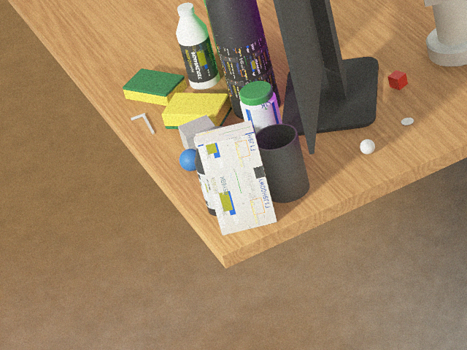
Operator: How far from the camera would you say the bottle located at x=196, y=49 is in meters? Round it.
Robot: approx. 3.3 meters
Operator: If I'm looking through this camera, how far away is pixel x=276, y=87 in meters? Round it.
Robot: approx. 3.2 meters
Operator: Check whether the distance from the camera to the sponge located at x=196, y=109 exceeds 6 meters.
Robot: no
Operator: Please tell me the depth of the mug located at x=283, y=162 as seen from the camera. I need it in meters. Round it.
Robot: approx. 3.0 meters
Operator: distance from camera to pixel x=273, y=117 in meters? Round it.
Robot: approx. 3.0 meters
Operator: Of the box located at x=236, y=177 and pixel x=6, y=311, which lies nearer to the camera?
Robot: the box located at x=236, y=177
Operator: Compute the norm of the vector from the mug located at x=283, y=162 to the sponge located at x=196, y=109. I need it in meters. Round it.
Robot: approx. 0.3 meters
